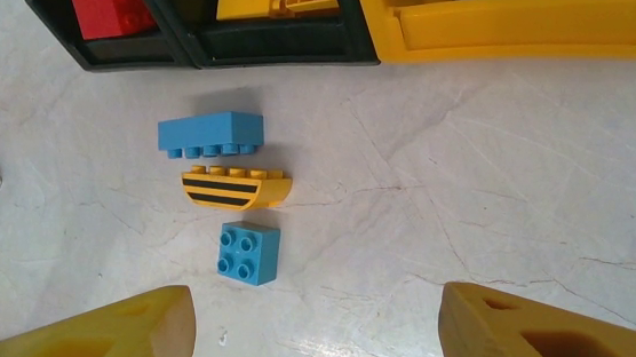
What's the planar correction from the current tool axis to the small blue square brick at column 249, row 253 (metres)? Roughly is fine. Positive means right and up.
[-0.04, -0.11]

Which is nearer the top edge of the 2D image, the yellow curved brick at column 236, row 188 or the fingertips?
The yellow curved brick at column 236, row 188.

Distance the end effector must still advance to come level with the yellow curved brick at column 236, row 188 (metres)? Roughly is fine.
0.15

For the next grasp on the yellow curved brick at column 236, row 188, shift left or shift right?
left

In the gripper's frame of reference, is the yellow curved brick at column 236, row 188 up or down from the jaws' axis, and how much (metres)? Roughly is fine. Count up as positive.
-0.07

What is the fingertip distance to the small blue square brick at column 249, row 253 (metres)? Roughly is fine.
0.18

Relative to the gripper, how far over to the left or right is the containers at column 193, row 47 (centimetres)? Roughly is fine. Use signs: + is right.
-7

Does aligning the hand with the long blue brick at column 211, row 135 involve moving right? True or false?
False.

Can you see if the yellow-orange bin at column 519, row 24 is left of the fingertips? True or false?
False.

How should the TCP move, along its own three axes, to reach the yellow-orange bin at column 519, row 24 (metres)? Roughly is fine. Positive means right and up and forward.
[0.08, 0.04, 0.11]

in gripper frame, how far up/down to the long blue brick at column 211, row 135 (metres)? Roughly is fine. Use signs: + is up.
-0.04

